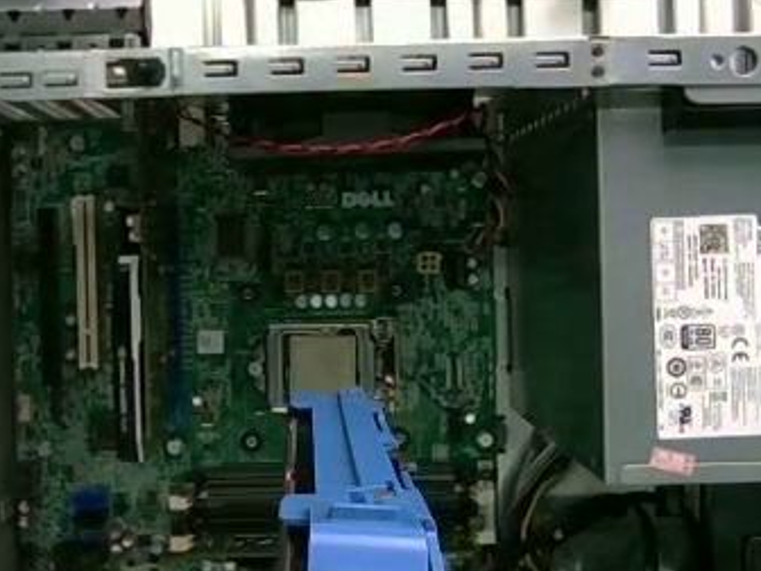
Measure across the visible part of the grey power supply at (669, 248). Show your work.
Actual size ≈ 12.9 cm
Opposite edges: (667, 113), (675, 484)
Size in the image = √((675 - 667)² + (484 - 113)²) = 371 px
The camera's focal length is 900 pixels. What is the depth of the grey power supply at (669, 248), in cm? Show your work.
Depth = focal length × actual size / size in the image = 900 × 12.9 / 371 = 31.3 cm
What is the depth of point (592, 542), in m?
0.46
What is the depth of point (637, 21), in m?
0.47
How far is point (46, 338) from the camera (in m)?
0.45
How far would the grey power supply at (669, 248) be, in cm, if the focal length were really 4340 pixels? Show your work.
Depth = focal length × actual size / size in the image = 4340 × 12.9 / 371 = 150.9 cm
